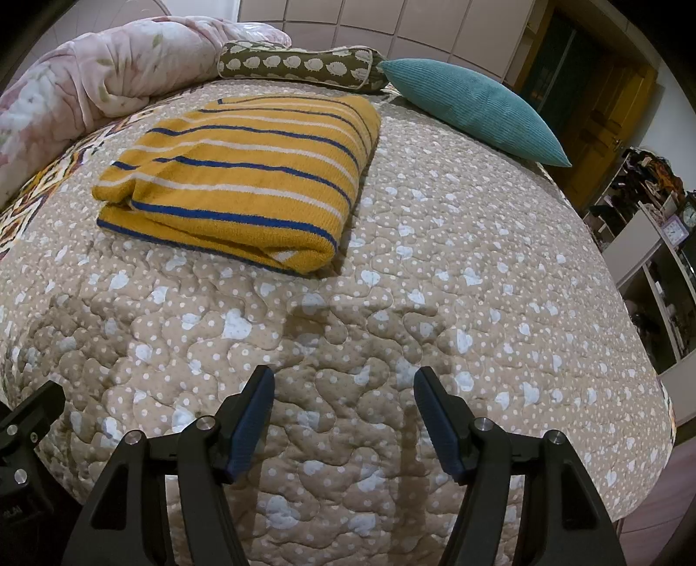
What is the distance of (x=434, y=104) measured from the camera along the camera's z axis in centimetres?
39.6

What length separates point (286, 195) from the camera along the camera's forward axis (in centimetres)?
13.4

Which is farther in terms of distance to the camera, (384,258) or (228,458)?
(384,258)

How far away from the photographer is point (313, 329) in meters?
0.140

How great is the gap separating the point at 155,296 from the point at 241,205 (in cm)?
7.6

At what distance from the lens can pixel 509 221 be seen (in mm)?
253

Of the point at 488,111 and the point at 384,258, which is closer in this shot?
the point at 384,258

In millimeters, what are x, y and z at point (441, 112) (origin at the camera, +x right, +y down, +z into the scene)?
(193, -369, 405)

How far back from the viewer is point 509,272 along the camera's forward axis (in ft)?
0.665

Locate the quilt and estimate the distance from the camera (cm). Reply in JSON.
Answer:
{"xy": [435, 304], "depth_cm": 16.4}

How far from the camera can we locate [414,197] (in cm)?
23.1

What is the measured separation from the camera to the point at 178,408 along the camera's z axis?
10.3 cm

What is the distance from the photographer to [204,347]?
0.402ft

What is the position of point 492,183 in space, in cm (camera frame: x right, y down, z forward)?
(20.8, -16.3, 30.8)

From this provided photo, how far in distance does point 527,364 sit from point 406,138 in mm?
328

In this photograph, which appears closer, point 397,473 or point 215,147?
point 397,473

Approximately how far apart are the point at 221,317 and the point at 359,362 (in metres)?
0.077

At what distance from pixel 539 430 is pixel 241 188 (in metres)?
0.242
